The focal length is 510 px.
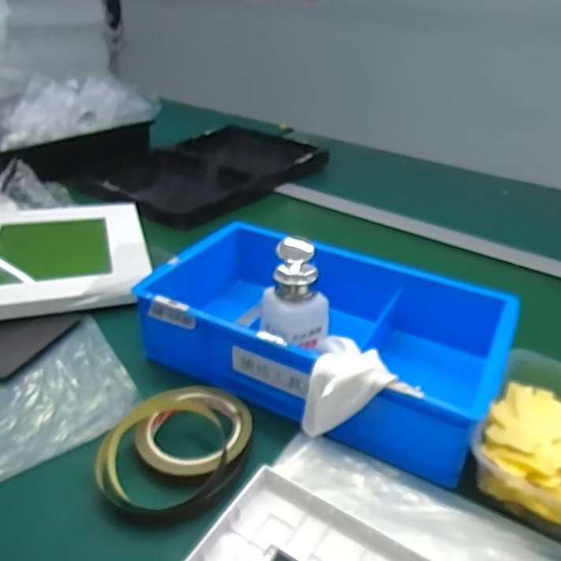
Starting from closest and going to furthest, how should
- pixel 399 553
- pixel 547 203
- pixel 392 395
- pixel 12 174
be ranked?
pixel 399 553 < pixel 392 395 < pixel 12 174 < pixel 547 203

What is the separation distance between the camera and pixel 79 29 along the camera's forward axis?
4.808ft

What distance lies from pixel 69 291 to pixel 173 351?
197 millimetres

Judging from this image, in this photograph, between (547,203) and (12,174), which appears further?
(547,203)

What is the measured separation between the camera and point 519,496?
0.385 meters

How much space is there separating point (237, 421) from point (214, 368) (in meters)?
0.066

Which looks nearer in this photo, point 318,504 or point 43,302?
point 318,504

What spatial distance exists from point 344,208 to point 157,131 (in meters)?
0.457

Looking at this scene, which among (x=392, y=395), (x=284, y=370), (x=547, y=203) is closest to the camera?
(x=392, y=395)

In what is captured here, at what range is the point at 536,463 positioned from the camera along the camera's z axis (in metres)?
0.399

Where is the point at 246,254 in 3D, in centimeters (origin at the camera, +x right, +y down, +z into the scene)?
(-4.5, -3.4, 66.8)

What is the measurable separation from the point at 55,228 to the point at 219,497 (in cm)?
51.1

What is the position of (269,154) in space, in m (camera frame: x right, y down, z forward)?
(-0.026, -0.282, 1.139)

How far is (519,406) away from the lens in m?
0.457

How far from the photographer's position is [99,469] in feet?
1.357

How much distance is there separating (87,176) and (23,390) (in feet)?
1.779

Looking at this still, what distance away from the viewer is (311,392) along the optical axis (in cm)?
41.8

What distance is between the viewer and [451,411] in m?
0.383

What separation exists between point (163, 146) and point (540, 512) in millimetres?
961

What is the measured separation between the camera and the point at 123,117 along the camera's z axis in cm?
104.6

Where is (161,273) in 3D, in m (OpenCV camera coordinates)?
(-0.126, -0.008, 0.535)

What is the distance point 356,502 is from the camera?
0.396m

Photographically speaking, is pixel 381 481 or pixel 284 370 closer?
pixel 381 481
